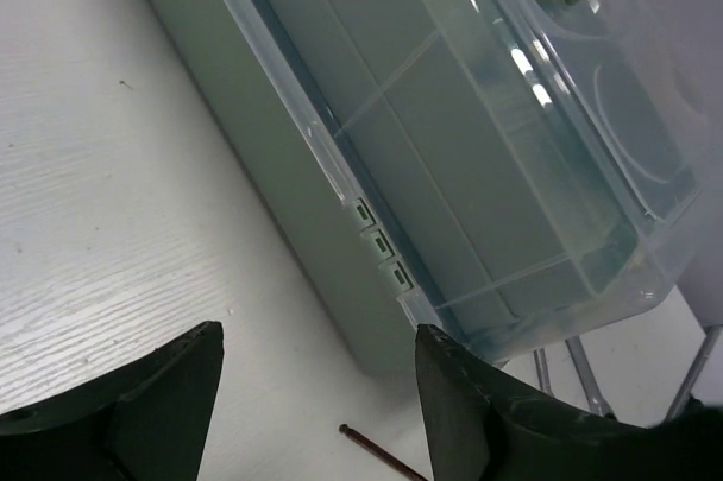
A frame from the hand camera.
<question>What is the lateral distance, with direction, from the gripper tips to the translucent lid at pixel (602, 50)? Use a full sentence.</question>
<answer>Taken left-right from the claw, the translucent lid at pixel (602, 50) is located 5.2 in right.</answer>
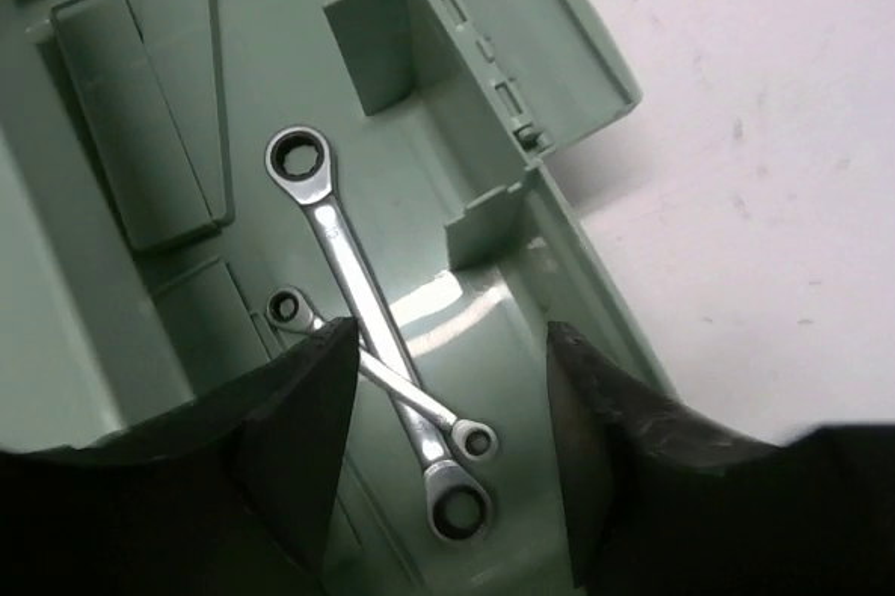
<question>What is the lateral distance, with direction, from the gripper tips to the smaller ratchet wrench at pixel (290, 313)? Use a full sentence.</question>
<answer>Taken left-right from the claw, the smaller ratchet wrench at pixel (290, 313) is located 3.5 in left.</answer>
